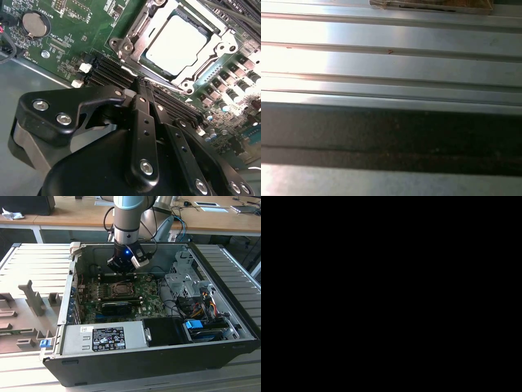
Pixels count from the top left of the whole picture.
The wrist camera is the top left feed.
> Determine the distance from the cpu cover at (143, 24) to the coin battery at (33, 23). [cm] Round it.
9 cm.
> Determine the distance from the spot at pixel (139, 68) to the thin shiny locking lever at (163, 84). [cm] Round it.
3 cm.
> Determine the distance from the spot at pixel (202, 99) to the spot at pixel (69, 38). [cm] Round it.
15 cm.
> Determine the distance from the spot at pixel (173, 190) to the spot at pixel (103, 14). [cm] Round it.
14 cm.
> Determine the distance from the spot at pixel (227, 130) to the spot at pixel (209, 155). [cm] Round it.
14 cm.
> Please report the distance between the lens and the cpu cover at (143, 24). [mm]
135 mm.
